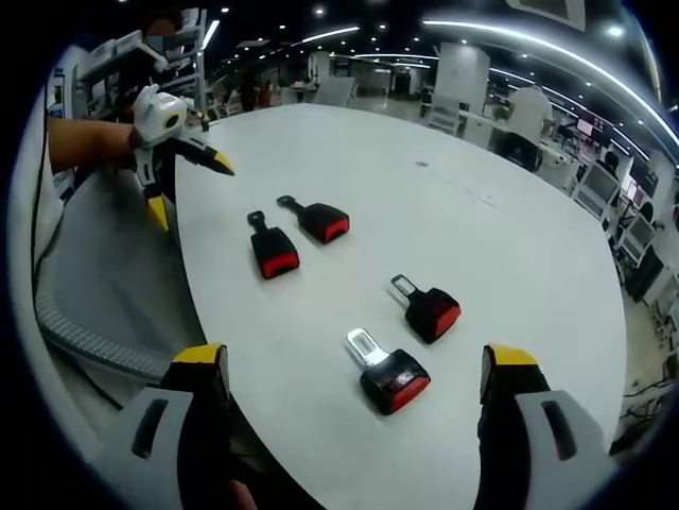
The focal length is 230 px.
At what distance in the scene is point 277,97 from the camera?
11.783ft

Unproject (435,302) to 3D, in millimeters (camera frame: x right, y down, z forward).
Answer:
(100, 53, 234)

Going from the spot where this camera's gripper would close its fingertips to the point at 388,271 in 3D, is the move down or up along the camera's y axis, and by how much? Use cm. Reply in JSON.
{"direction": "up", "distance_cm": 3.9}

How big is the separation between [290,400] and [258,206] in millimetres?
350

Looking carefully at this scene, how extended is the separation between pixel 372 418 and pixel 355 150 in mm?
710

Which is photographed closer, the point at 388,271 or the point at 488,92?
the point at 388,271

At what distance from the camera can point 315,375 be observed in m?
0.197

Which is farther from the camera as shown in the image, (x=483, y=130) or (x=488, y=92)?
(x=488, y=92)

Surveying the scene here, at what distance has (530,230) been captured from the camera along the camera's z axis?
1.433 feet

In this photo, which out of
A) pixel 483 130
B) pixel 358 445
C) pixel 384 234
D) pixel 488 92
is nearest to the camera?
pixel 358 445

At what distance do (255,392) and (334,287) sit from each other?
15.8 centimetres

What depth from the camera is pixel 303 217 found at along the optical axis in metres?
0.344

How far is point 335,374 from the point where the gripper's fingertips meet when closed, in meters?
0.094

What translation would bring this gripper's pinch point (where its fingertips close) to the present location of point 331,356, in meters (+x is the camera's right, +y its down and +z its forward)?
(-0.019, 0.042, 0.088)

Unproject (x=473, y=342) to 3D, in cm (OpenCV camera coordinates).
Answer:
(15.3, 10.6, 22.5)

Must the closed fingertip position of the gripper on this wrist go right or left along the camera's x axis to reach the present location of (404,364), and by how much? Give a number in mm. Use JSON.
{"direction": "right", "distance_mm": 50}

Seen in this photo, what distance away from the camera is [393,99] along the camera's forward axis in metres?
4.092

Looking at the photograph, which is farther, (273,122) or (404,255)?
(273,122)

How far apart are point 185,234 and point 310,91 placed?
4608 mm

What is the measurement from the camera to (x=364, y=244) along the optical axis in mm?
344

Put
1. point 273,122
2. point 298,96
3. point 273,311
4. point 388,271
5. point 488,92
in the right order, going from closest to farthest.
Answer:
point 273,311 → point 388,271 → point 273,122 → point 488,92 → point 298,96

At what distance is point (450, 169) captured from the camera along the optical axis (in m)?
0.641

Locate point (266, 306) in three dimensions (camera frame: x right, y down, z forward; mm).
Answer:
(-94, 62, 252)

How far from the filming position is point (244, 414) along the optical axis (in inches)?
6.17

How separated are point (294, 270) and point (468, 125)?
2927mm

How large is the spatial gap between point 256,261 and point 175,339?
161mm

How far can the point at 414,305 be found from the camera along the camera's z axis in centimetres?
23.9
